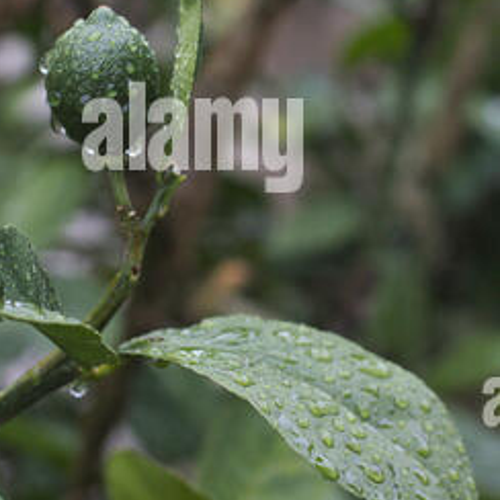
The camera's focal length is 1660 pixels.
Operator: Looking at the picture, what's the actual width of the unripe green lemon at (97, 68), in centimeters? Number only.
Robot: 2.4
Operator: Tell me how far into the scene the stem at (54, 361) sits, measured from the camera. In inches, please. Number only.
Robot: 13.3
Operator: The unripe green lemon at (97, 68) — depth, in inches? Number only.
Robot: 13.4
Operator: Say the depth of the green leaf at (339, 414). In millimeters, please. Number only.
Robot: 340
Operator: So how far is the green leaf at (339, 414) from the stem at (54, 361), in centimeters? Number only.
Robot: 5.9
